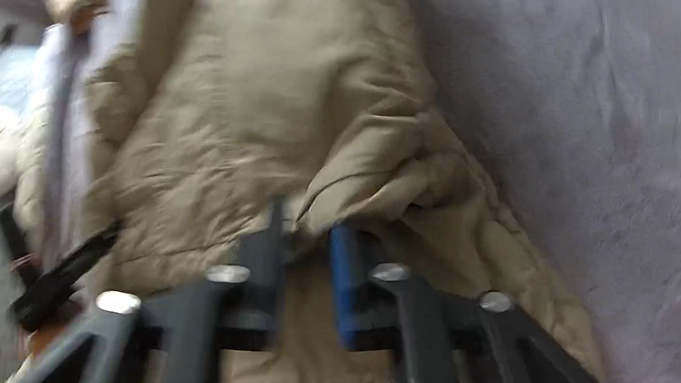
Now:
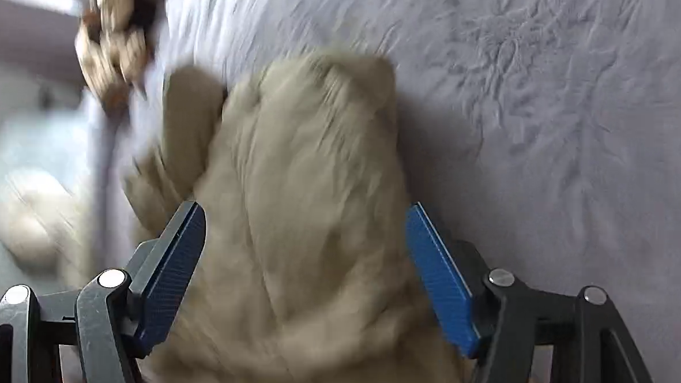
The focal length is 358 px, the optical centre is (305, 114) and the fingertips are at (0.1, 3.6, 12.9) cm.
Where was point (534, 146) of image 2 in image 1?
[554, 17]
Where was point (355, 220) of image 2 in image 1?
[365, 56]
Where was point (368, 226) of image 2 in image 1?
[382, 64]
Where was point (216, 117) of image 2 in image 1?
[189, 10]
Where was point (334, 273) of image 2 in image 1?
[324, 137]
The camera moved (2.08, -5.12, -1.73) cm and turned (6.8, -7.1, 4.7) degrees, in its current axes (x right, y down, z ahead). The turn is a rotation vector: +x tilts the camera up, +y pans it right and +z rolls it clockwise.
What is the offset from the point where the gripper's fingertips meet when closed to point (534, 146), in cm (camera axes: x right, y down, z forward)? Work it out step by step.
Match in image 1: (554, 17)
Lens distortion: too large to triangulate
Depth ≈ 13.4 cm
Right of the camera ≈ 10.1 cm
Down from the camera ≈ 1.4 cm
Offset = (right, down, depth) − fingertips = (10.1, 1.4, 13.4) − (0.1, 3.6, 12.9) = (10.0, -2.2, 0.5) cm
Between the fingers? no
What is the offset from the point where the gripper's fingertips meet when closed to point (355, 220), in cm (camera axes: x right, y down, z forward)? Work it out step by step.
Match in image 1: (365, 56)
Lens distortion: small
Corrected for the turn = (365, 56) rotated by (-6.8, 7.1, -4.7) degrees = (407, 91)
Disparity in y = 91 − 220 = -129 px
Pixels from centre = 91 − 114 = -23 px
Depth = (focal length × move down − pixels from centre × move ahead) ÷ disparity = (358 × (-5.12) − (-23) × (-1.73)) ÷ (-129) = (-1832.96 − 39.79) ÷ (-129) = -1872.75 ÷ (-129) = 14.5 cm
Right of the camera ≈ 2.1 cm
Down from the camera ≈ 4.5 cm
Offset = (right, down, depth) − fingertips = (2.1, 4.5, 14.5) − (0.1, 3.6, 12.9) = (2.0, 0.9, 1.6) cm
Between the fingers? maybe
